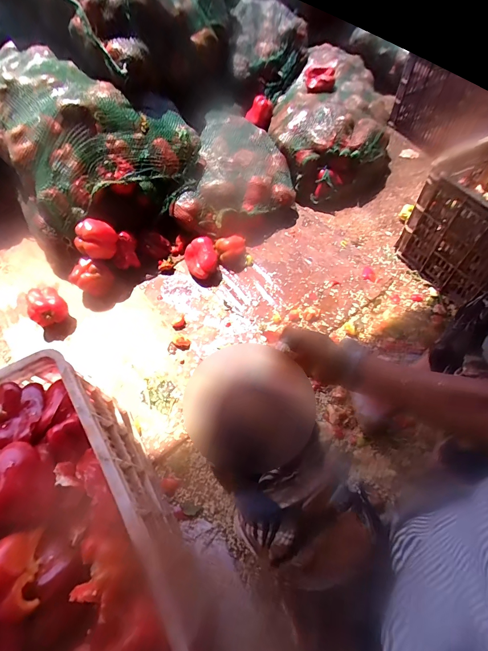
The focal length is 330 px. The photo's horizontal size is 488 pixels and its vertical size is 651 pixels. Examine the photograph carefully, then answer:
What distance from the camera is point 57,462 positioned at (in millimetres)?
475

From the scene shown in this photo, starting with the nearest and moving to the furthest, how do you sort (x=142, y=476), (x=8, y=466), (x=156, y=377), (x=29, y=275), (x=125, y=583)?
1. (x=125, y=583)
2. (x=8, y=466)
3. (x=142, y=476)
4. (x=156, y=377)
5. (x=29, y=275)

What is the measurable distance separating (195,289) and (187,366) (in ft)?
0.845

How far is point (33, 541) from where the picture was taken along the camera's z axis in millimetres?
408

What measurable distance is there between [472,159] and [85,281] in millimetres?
1167

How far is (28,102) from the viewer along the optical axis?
869mm

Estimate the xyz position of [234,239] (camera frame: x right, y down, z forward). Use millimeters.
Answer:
(-29, -266, 1016)

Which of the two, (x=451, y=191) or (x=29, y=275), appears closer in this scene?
(x=451, y=191)

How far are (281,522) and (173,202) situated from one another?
0.951 metres

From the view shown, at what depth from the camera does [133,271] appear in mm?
1017

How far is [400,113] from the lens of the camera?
4.820 ft

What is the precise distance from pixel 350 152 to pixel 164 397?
3.269 feet

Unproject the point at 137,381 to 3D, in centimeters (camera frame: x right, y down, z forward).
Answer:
(-27.7, 14.5, 85.4)

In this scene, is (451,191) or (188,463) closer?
(188,463)

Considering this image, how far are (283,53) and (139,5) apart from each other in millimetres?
553

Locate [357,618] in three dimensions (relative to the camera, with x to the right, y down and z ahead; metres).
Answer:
(0.114, 0.294, 0.330)

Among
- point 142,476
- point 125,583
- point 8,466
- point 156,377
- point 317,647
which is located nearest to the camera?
point 317,647

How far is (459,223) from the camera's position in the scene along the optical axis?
2.792ft

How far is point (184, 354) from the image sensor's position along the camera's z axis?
0.898m

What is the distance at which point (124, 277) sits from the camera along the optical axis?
100.6 cm

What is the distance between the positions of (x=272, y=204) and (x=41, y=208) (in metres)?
0.694

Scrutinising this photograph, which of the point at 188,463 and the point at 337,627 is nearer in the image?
the point at 337,627

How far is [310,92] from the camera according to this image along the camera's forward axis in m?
1.244
